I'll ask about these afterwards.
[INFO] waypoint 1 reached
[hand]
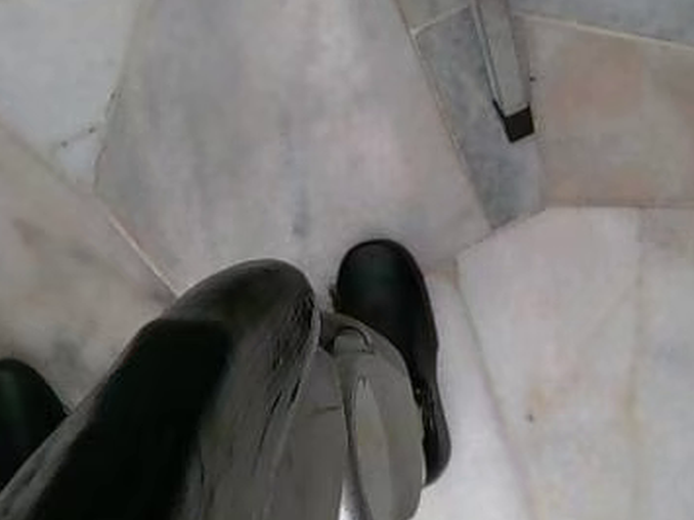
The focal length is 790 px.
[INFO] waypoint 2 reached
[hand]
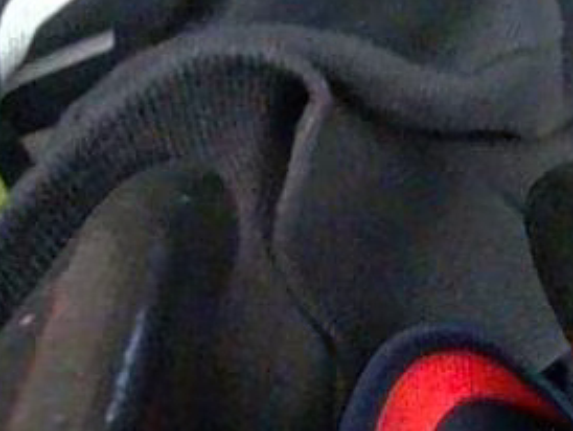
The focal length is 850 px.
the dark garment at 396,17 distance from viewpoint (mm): 130
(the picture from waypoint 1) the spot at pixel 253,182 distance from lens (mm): 643
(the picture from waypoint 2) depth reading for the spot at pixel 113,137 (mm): 98
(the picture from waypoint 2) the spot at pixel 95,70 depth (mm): 114
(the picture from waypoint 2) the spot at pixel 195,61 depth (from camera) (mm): 102
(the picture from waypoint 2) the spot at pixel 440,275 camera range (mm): 133
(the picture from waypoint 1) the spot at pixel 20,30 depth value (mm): 656
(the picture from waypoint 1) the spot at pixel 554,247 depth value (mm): 619
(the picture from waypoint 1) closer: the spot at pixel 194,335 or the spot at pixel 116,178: spot at pixel 194,335
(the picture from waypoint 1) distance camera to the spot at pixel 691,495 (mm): 623
